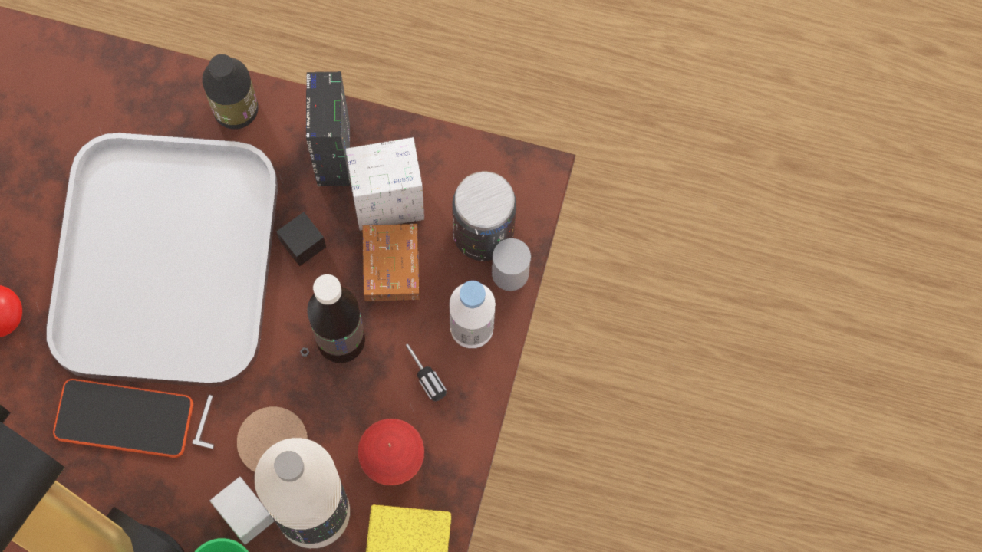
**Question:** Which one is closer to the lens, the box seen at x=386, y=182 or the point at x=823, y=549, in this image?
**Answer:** The box seen at x=386, y=182 and the point at x=823, y=549 differ in depth, and the closer of them is the box seen at x=386, y=182.

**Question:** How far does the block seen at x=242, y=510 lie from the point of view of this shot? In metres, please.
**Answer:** The camera's distance to the block seen at x=242, y=510 comes out to 2.02 m.

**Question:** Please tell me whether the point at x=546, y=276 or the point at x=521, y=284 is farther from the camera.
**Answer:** Of the pair the point at x=546, y=276 and the point at x=521, y=284, the one farther out is the point at x=546, y=276.

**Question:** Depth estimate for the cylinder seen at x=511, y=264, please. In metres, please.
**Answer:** The camera's distance to the cylinder seen at x=511, y=264 comes out to 2.09 m.

